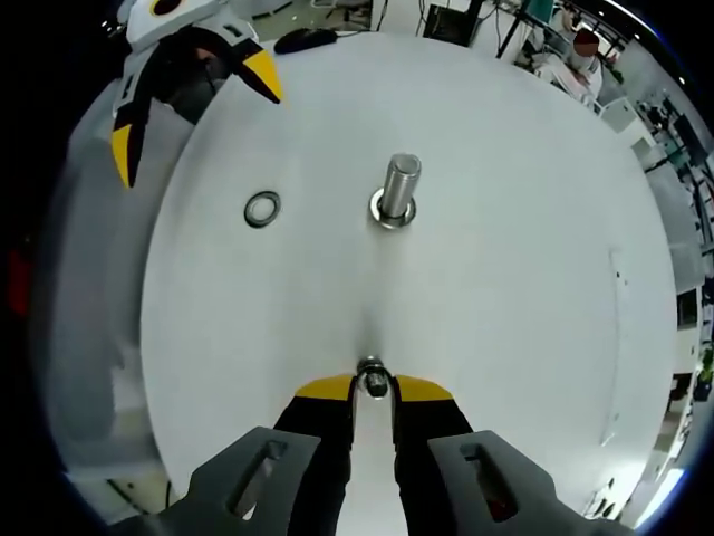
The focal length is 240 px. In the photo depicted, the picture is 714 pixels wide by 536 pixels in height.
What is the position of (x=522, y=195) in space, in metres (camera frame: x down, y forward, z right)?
(-0.080, 0.196, 0.163)

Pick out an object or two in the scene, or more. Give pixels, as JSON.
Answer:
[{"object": "bolt", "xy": [376, 379]}]

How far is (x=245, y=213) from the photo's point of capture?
180mm

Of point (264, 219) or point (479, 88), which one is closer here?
point (264, 219)

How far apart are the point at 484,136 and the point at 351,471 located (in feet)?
1.154

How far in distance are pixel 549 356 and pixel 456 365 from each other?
4.08 inches

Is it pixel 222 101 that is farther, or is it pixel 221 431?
pixel 222 101

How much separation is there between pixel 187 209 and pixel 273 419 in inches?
8.15

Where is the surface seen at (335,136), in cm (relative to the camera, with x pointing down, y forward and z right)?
(-13.2, 20.0, -2.9)

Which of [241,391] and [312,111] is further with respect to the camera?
[312,111]

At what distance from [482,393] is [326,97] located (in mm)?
334

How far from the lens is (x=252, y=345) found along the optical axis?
0.157 meters

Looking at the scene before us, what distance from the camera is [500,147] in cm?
21.0

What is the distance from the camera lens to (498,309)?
0.556 ft

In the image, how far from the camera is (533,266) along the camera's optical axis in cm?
18.0

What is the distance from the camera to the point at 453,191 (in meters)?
0.191

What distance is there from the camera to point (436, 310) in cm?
16.8

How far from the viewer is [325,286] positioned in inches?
6.65
